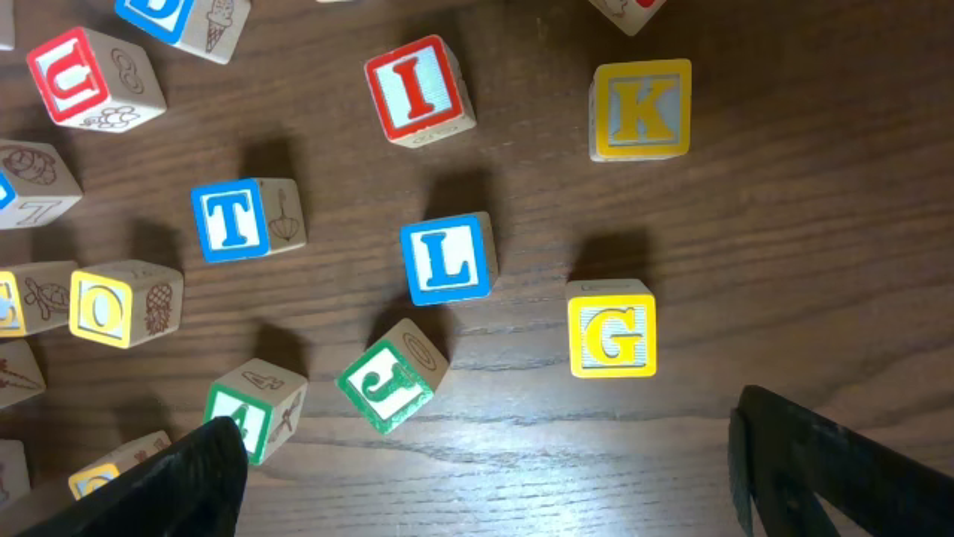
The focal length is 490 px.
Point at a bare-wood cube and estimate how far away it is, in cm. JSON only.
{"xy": [124, 291], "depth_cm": 20.3}
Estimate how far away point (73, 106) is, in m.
0.193
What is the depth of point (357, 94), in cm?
20.4
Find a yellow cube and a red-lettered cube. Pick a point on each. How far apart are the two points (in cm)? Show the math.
Yellow cube: pixel (611, 305), depth ≈ 17.0 cm
Red-lettered cube: pixel (415, 81), depth ≈ 16.9 cm
Offset across the image ≈ 10.5 cm
Depth offset = 17.0 - 16.9 = 0.1 cm
Total distance = √(offset across the image² + depth offset²) = √(10.5² + 0.1²) = 10.5 cm
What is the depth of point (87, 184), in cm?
23.2
